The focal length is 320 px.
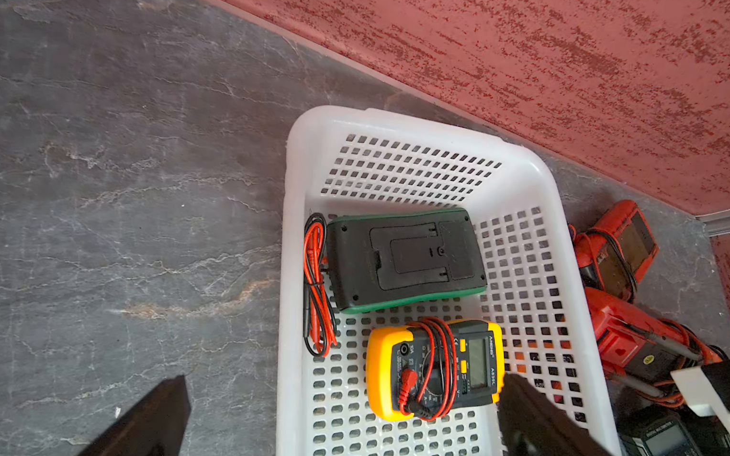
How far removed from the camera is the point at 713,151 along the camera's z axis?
1.707 feet

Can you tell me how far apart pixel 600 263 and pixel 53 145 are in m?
0.58

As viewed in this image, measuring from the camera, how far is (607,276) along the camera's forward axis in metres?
0.42

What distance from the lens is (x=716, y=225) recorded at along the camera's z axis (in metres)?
0.68

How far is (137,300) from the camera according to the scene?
0.789ft

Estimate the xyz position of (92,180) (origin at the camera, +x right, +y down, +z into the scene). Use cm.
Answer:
(-22.2, -3.7, 24.5)

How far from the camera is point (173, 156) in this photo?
27.6 cm

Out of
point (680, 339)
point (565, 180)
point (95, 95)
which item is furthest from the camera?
point (565, 180)

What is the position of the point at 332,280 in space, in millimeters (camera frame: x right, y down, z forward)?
(-29, 42, 282)

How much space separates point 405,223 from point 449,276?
65mm

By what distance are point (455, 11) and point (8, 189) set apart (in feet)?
1.42

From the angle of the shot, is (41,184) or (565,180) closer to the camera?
(41,184)

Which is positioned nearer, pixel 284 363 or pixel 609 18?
pixel 284 363

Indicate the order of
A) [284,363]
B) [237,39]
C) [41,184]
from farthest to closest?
[237,39], [41,184], [284,363]

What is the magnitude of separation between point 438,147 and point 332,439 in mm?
247

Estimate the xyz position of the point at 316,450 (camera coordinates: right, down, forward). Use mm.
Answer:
(-41, 167, 267)

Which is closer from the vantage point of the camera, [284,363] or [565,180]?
[284,363]

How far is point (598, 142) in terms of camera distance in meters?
0.52

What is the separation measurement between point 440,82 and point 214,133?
30.5 cm

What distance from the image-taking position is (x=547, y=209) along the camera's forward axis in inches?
12.37

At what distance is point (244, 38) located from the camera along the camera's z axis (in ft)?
1.10

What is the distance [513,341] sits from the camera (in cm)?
32.3

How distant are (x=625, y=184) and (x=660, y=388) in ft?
1.16
